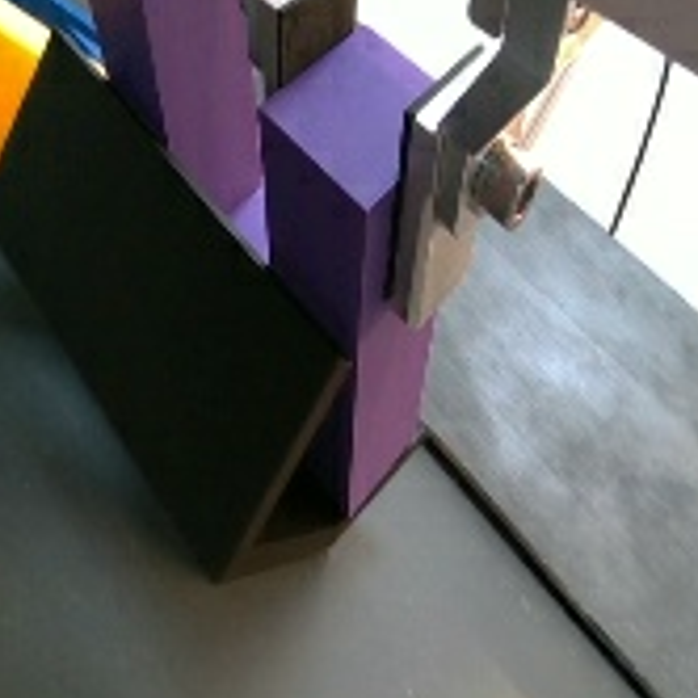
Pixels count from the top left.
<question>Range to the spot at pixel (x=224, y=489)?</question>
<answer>Roughly 14.9cm.</answer>
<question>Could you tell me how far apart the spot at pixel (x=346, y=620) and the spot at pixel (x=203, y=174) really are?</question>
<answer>Roughly 10.0cm.</answer>
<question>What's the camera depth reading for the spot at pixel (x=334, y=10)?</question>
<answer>Roughly 13.1cm.</answer>
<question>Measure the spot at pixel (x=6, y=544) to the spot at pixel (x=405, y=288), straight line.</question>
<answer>Roughly 8.1cm.</answer>
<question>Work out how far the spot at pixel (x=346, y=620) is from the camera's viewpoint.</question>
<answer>Roughly 17.8cm.</answer>
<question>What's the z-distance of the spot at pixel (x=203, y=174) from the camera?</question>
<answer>Roughly 18.3cm.</answer>
